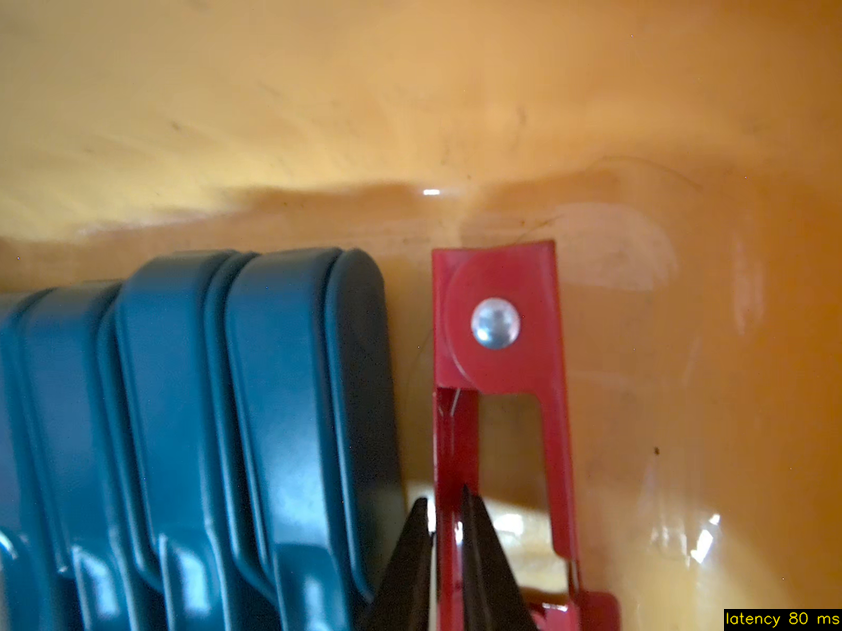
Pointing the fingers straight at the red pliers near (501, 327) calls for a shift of 0.9 cm right and 5.1 cm up.
